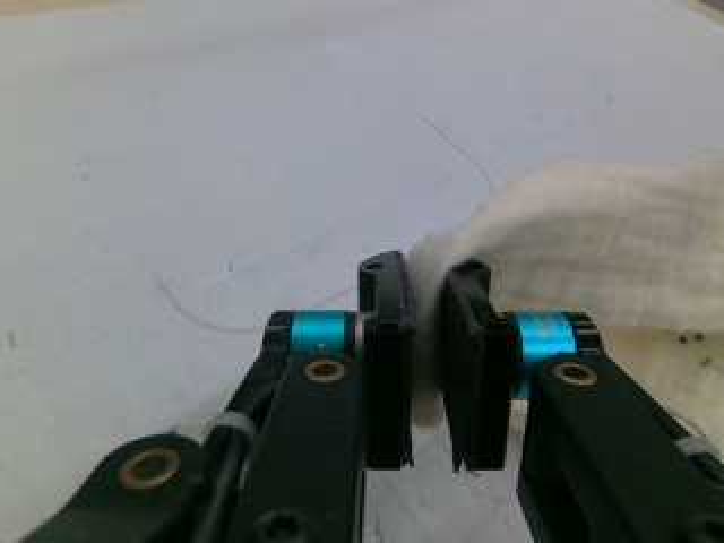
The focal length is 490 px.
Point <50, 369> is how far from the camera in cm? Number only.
13.9

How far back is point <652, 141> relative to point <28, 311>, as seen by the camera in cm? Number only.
11.4

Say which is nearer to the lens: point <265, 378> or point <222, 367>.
point <265, 378>

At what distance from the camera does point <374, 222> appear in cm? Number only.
19.3

